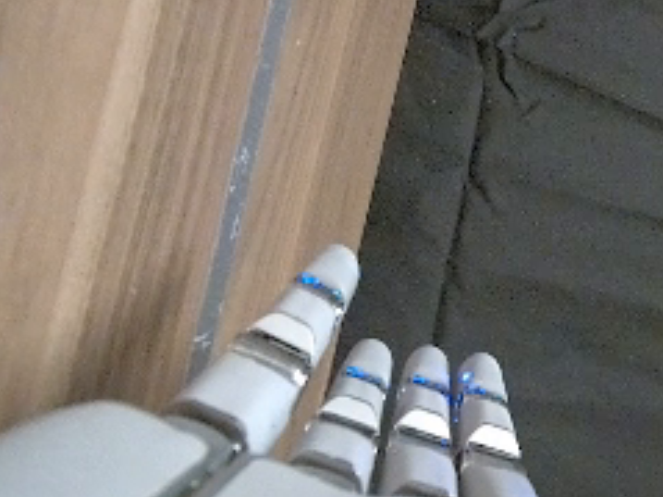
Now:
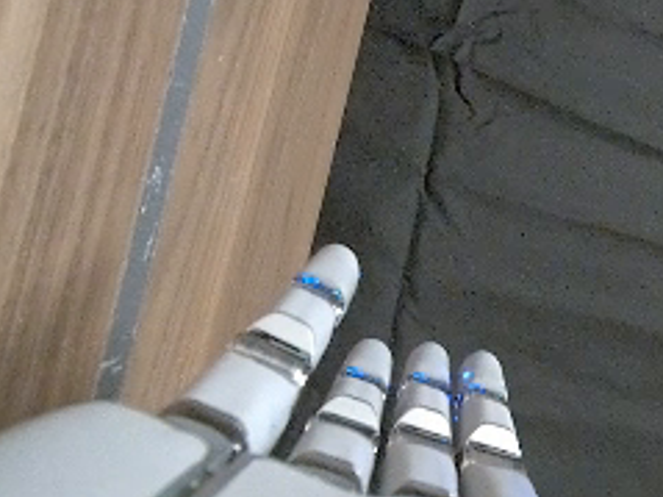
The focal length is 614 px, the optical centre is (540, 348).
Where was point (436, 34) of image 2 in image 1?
[481, 22]
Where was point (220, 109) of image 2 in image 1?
[296, 93]
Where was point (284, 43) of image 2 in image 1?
[348, 29]
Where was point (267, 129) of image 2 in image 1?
[332, 114]
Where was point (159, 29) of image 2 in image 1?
[251, 12]
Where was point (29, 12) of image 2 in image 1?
out of view
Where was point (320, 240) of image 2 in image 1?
[367, 228]
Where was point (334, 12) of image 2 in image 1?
[389, 0]
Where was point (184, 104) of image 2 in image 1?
[267, 87]
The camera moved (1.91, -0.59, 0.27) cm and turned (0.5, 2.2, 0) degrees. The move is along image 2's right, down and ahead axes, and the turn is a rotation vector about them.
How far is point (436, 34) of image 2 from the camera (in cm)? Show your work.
In image 1: (481, 22)
Lens distortion: small, but non-square pixels can throw off triangulation
Estimated depth ~ 57.7 cm
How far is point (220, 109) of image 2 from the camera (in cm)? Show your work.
In image 1: (296, 93)
Lens distortion: small, but non-square pixels can throw off triangulation
Estimated depth ~ 25.3 cm
